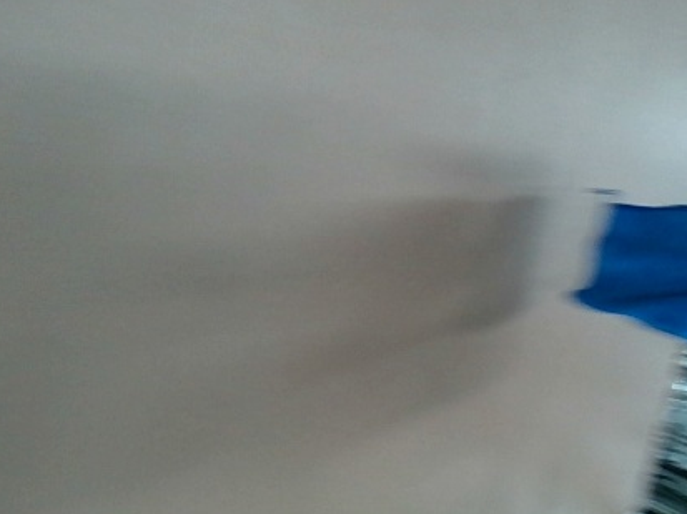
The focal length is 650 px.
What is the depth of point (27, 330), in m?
0.372
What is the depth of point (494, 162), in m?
0.665
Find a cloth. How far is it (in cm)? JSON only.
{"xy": [664, 257], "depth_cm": 61.4}
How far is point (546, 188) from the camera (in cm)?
75.7
